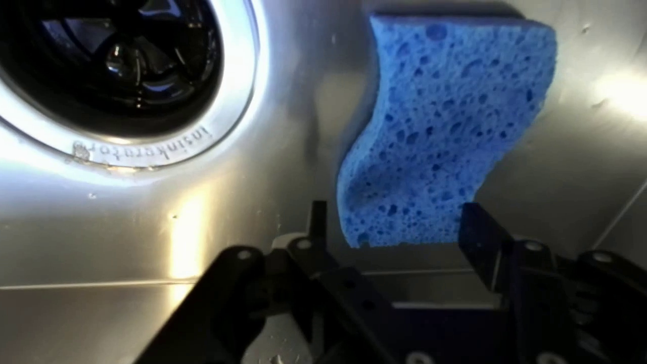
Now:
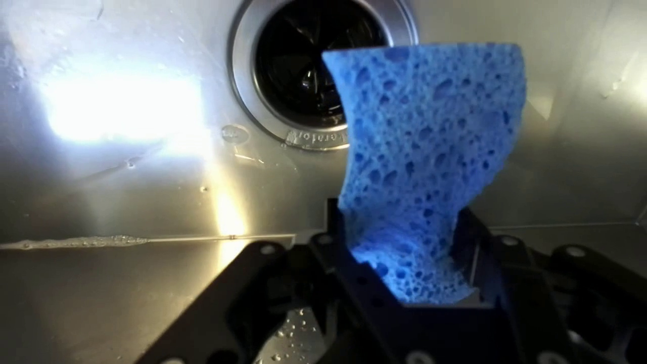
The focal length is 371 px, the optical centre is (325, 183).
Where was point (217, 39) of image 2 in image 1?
out of view
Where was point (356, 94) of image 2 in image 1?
moved
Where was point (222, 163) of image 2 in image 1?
out of view
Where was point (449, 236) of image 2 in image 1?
moved
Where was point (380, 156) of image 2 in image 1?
moved
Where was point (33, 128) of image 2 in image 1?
out of view
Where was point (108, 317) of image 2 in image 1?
out of view
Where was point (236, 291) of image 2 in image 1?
on the gripper
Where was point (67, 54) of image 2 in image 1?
out of view
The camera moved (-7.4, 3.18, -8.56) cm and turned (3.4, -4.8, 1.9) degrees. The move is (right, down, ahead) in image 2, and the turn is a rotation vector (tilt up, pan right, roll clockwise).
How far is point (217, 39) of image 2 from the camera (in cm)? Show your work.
In image 1: out of view, so can't triangulate
Depth by eye ≈ 22.0 cm
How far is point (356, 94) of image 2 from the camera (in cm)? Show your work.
In image 1: it moved, so can't triangulate
Depth by eye ≈ 13.1 cm
